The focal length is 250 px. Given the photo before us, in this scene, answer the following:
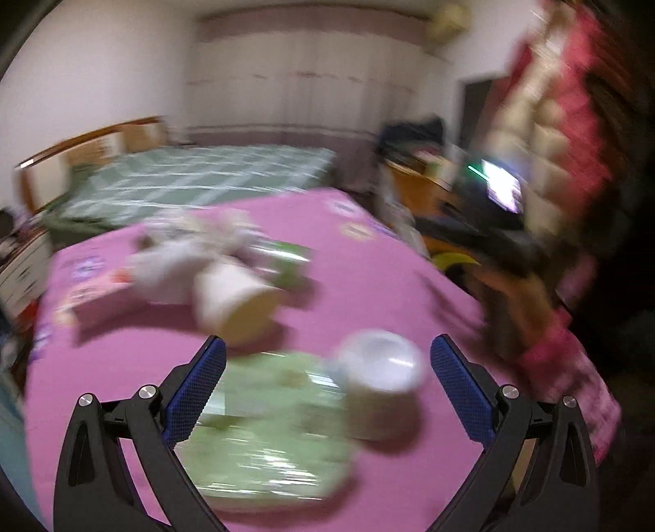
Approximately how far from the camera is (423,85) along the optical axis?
2248 mm

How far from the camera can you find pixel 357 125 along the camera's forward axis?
8.598ft

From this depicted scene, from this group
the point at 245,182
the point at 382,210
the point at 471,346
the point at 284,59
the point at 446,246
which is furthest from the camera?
the point at 284,59

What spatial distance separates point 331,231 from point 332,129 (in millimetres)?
2765

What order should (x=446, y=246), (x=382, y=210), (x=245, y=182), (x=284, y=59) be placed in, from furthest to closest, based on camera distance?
(x=284, y=59)
(x=382, y=210)
(x=245, y=182)
(x=446, y=246)

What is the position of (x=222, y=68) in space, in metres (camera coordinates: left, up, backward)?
(1.319, 2.589, -2.267)

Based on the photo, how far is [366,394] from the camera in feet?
0.50

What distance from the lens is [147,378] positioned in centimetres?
17.6

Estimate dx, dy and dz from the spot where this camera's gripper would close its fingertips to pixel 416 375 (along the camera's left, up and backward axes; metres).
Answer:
(-0.066, -0.041, -0.030)

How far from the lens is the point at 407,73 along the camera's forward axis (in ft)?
7.18

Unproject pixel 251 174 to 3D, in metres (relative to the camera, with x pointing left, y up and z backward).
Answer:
(0.426, 0.556, -1.348)

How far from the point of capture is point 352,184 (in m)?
3.00

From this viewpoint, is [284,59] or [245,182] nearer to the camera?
[245,182]

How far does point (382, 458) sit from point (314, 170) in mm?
1492

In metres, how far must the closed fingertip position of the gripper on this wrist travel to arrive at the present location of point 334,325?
0.14

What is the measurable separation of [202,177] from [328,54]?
7.526 ft

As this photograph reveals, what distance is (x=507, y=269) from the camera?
0.21m

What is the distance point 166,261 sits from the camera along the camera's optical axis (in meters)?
0.23

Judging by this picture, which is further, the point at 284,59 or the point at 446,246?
the point at 284,59

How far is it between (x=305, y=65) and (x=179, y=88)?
1643 millimetres

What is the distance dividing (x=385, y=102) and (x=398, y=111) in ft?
0.65

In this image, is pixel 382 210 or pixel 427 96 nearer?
pixel 382 210

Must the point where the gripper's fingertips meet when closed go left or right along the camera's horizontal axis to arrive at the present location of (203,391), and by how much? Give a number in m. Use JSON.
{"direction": "left", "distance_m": 0.047}

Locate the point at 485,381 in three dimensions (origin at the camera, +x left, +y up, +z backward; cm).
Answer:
(-5.7, -4.0, -7.0)

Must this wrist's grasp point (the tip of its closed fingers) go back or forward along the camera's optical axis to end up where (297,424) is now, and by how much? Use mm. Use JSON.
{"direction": "forward", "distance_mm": 21}

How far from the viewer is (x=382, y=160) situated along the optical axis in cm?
227.4

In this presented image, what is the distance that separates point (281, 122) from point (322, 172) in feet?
5.65
